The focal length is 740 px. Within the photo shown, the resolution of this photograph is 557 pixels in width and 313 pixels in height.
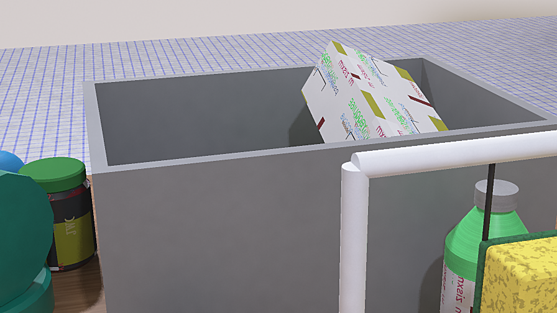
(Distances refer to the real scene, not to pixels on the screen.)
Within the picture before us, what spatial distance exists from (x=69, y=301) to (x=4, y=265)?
9.5 cm

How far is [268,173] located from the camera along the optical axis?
55.1 centimetres

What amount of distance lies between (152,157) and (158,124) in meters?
0.037

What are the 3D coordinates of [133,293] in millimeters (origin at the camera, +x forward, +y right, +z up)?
(555, -108, -102)

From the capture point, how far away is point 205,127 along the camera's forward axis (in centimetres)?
78.9

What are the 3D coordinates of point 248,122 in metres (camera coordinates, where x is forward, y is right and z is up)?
(0.800, -0.032, 0.036)

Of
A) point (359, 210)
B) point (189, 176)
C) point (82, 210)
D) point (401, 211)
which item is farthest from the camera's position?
point (82, 210)

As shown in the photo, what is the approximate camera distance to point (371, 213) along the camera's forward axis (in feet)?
1.925

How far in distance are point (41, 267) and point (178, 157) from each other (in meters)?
0.204

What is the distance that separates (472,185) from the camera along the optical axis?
60.3 centimetres

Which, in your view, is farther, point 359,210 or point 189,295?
point 189,295

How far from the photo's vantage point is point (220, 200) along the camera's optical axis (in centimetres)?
54.8

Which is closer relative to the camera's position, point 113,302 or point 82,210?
point 113,302

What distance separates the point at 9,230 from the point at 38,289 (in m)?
0.064

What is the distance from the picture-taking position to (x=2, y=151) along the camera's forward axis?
33.99 inches

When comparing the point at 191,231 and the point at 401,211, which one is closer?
the point at 191,231

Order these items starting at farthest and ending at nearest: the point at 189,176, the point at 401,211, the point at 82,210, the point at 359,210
the point at 82,210, the point at 401,211, the point at 189,176, the point at 359,210

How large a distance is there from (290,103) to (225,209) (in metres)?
0.276

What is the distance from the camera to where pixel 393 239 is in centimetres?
60.1

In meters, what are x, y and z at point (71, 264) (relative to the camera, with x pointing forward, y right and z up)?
(0.724, -0.202, -0.105)

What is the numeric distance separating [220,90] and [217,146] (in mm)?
63

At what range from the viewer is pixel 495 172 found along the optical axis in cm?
60.5

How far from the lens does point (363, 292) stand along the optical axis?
0.356 meters
